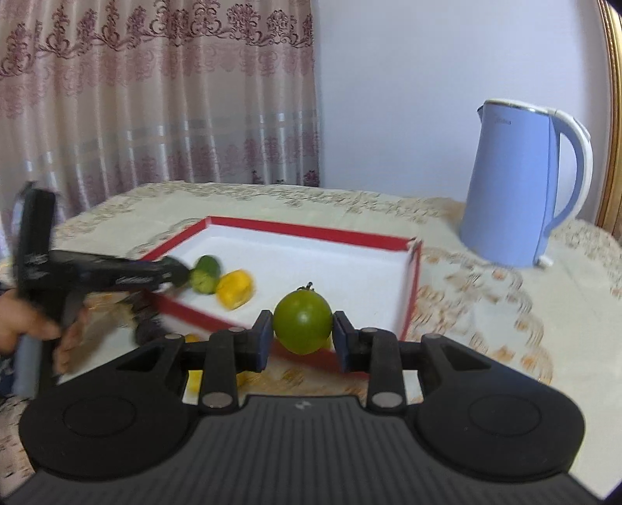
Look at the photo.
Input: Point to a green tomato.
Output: 302,324
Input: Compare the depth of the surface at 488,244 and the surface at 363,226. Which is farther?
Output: surface at 363,226
